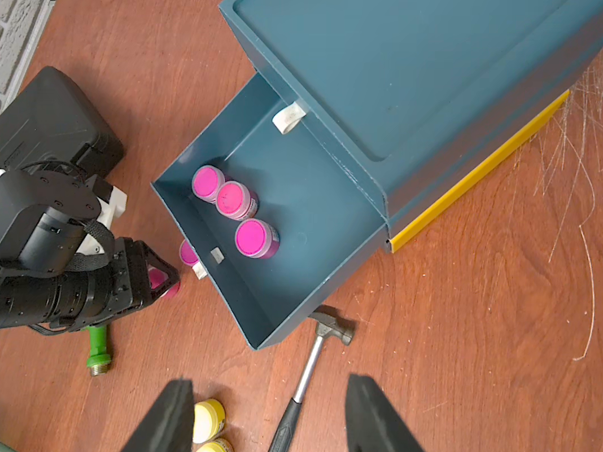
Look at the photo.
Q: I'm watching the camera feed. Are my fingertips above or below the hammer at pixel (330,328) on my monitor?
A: Below.
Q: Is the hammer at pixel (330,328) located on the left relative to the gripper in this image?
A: No.
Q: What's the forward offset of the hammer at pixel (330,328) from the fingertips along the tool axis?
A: 0.226 meters.
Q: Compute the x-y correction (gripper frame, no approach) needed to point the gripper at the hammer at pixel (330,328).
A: Right: 0.058 meters; down: 0.209 meters.
